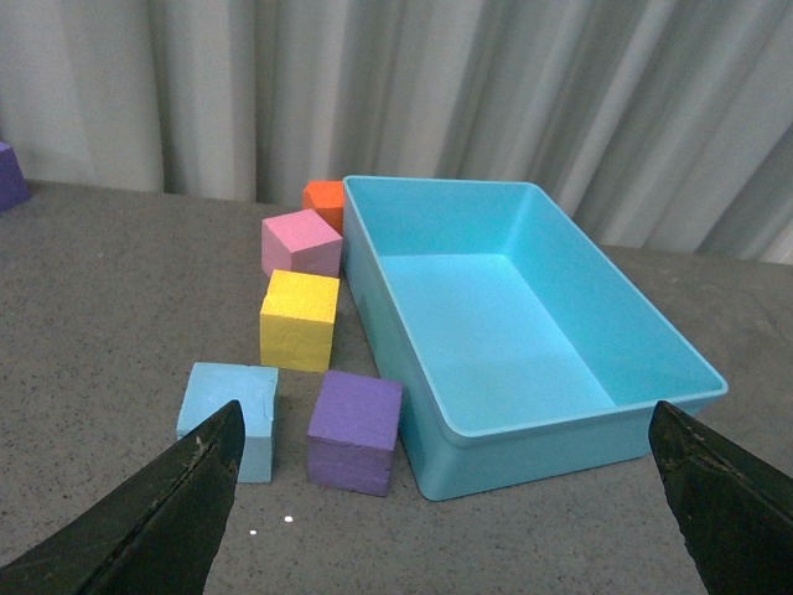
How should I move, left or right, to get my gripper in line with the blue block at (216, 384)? left
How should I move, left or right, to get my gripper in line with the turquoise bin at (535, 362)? right
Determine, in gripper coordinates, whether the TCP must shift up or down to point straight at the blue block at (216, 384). down
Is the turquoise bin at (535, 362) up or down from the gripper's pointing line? down
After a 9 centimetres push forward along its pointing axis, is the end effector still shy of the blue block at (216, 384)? yes
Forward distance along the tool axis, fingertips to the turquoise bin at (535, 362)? approximately 32.3 centimetres
